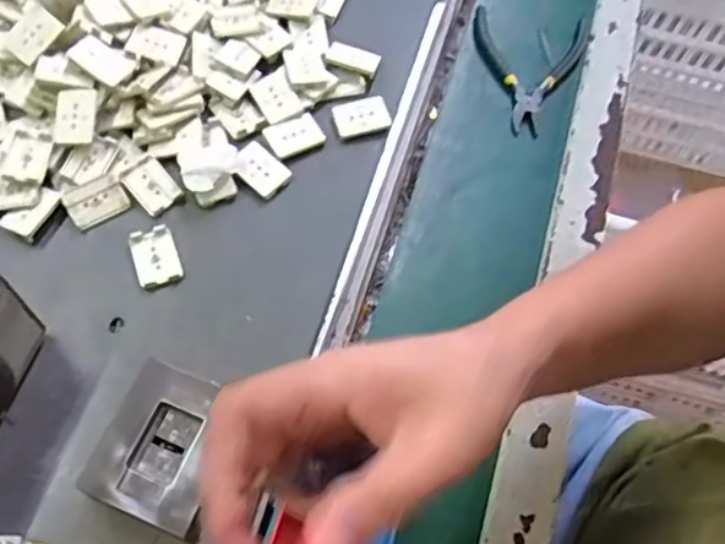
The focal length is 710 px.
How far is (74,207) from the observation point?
45.3 centimetres

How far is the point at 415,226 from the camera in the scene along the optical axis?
20.53 inches

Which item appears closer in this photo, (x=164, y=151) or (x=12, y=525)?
(x=12, y=525)

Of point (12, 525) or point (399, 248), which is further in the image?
point (399, 248)

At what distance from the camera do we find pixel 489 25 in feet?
1.979

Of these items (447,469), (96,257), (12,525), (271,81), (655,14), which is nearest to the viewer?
(447,469)

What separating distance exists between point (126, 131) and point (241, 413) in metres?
0.311

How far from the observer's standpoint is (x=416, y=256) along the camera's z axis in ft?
1.701

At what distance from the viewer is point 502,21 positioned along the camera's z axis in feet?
1.980

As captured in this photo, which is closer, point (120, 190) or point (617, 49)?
point (120, 190)

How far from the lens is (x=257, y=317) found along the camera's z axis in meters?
0.439

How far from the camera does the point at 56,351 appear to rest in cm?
42.1

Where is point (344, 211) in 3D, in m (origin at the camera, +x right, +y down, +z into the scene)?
(-0.013, -0.041, 0.483)

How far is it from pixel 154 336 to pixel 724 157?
3.033ft

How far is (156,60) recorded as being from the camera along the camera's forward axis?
494 mm

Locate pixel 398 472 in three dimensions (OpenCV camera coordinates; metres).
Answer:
(0.012, 0.067, 0.237)

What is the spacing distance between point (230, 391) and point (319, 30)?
0.365 metres

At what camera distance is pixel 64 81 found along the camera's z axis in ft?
1.534

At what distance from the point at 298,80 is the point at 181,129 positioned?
0.291 feet

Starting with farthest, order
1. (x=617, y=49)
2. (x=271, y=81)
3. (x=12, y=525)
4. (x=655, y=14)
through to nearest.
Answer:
(x=655, y=14) > (x=617, y=49) > (x=271, y=81) > (x=12, y=525)

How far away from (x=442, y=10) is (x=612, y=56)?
0.481 feet

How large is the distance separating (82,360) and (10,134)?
0.165 m

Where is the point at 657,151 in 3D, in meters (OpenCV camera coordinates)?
(0.425, -0.174, 1.076)
